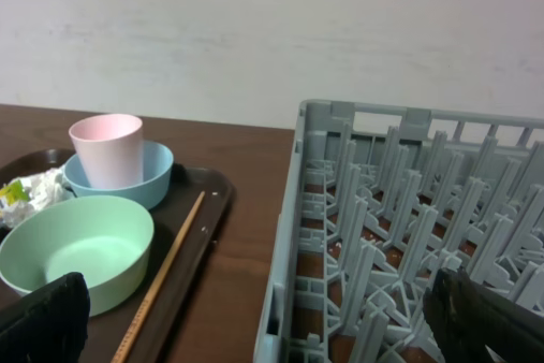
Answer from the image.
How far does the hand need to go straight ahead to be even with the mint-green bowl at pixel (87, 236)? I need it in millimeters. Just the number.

208

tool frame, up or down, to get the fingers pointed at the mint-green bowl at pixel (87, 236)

down

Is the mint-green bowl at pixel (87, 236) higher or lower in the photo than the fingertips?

higher

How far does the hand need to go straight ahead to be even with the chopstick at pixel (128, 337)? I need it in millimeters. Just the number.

110

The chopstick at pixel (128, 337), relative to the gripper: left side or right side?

left

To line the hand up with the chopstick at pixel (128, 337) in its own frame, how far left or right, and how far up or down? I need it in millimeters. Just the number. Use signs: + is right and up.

[-92, -144]

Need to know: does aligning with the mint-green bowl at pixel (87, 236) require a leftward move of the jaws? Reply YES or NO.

YES

